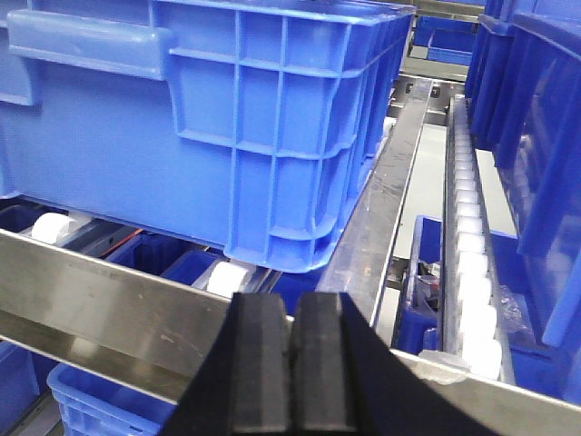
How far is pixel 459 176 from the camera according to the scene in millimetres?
540

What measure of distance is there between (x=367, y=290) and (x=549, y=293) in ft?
0.394

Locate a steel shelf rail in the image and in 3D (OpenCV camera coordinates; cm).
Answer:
(109, 310), at (-10.8, 6.4, 26.9)

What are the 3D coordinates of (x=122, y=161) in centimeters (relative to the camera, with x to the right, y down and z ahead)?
(-11.6, -2.9, 31.0)

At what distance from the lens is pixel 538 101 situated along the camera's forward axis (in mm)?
404

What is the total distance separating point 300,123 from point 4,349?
2.291 feet

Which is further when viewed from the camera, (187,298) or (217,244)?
(217,244)

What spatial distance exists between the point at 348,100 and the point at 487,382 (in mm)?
174

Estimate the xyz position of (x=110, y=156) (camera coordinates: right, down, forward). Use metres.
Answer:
(-0.125, -0.032, 0.312)

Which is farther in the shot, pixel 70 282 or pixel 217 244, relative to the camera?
pixel 217 244

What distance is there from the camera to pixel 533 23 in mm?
418

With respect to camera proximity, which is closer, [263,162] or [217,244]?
[263,162]

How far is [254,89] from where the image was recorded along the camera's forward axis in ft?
0.848

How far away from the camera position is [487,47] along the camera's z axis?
2.113 ft

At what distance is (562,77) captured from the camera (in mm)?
338

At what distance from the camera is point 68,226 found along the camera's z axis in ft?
1.159

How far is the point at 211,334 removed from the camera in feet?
0.828

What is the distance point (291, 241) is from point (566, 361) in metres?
0.171
